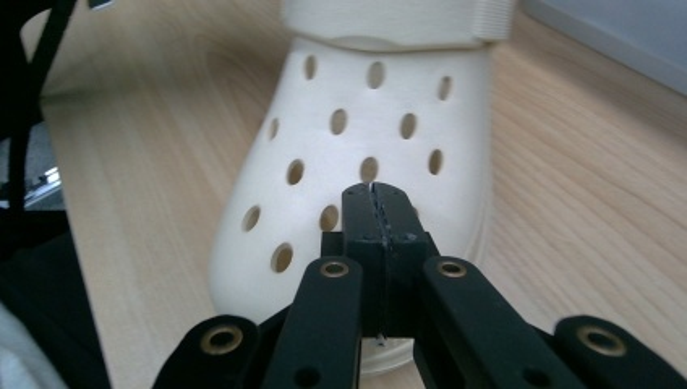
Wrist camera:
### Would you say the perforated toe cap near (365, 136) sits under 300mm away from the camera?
yes

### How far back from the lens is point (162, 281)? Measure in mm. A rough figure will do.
178mm

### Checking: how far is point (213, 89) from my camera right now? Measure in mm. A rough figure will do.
246mm

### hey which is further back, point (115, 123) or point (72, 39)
point (72, 39)

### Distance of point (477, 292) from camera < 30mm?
no

